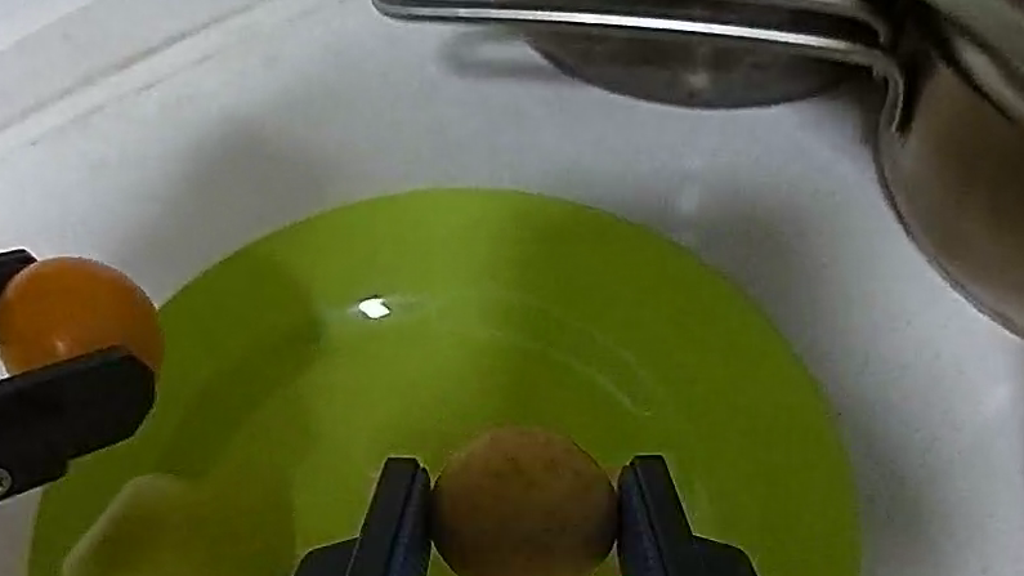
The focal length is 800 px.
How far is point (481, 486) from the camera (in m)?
0.11
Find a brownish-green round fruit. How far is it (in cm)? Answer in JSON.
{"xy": [522, 509], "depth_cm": 10.4}
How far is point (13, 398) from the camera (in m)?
0.11
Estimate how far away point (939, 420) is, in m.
0.21
